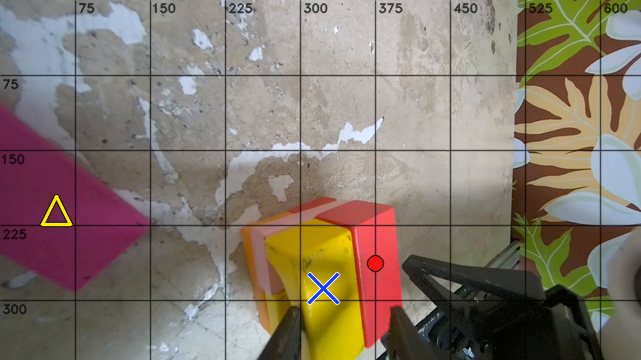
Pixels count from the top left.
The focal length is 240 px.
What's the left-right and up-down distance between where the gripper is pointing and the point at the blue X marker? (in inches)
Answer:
left: 0.3 inches, up: 0.4 inches
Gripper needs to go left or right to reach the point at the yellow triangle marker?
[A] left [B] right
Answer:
A
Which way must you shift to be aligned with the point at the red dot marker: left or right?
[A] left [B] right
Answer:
B
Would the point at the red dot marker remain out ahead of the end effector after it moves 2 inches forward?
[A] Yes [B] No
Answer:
B
